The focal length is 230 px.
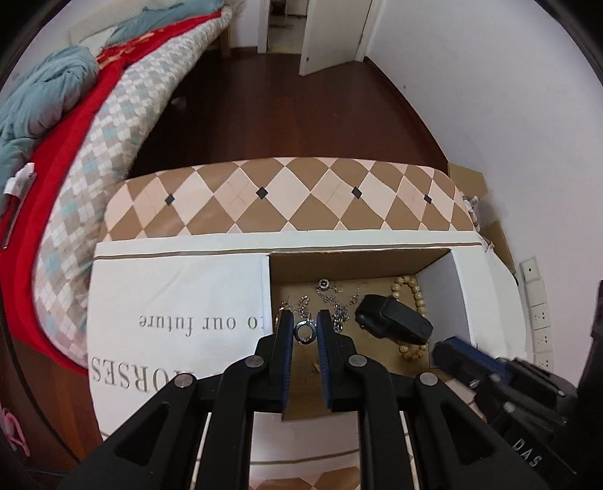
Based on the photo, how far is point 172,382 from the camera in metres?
0.065

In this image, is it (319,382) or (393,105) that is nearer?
(319,382)

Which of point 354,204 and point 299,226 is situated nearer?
point 299,226

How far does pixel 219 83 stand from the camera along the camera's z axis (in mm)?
1109

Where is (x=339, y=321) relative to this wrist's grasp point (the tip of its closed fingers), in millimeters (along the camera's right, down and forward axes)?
(37, 31, 95)

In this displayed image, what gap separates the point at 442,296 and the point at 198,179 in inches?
12.72

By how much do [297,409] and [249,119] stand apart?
46.01 inches

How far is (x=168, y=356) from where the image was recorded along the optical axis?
0.189 m

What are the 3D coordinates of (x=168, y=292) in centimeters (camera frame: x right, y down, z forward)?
(-14.4, 3.9, 21.4)

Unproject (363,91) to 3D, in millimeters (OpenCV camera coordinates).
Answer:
(404, -1116, 1247)

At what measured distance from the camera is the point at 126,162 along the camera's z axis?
0.317 m

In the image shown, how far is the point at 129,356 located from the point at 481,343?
0.438 m

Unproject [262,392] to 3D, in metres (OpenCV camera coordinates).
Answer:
(-0.014, 0.046, 0.068)

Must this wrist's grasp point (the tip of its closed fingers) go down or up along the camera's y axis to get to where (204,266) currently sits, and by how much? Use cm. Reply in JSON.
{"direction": "up", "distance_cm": 2.4}

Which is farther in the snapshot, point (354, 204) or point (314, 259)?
point (354, 204)

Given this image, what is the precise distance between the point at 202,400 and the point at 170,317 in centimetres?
17.4

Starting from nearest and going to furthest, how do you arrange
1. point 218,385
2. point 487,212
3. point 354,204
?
point 218,385 < point 354,204 < point 487,212

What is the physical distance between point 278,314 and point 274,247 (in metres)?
0.073

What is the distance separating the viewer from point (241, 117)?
0.977 metres

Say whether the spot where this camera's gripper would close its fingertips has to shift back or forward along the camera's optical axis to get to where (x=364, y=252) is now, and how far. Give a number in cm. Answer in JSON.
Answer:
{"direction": "forward", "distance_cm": 5.3}

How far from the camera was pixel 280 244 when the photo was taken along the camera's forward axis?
0.821ft

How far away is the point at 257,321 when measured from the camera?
0.712 feet

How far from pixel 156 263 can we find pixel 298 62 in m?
1.916

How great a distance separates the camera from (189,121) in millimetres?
934

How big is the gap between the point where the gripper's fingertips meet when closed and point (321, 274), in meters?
0.090

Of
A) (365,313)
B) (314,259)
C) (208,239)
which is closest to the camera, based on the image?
(314,259)

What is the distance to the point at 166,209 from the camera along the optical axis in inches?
9.80
